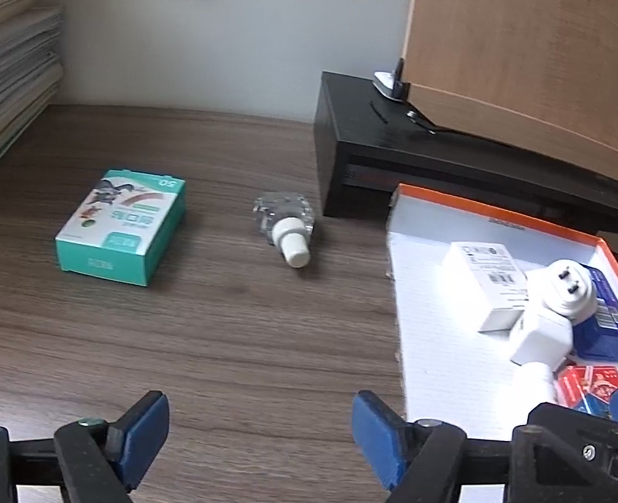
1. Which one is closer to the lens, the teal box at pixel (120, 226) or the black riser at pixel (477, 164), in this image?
teal box
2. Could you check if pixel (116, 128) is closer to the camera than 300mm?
No.
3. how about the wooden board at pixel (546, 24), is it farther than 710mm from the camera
No.
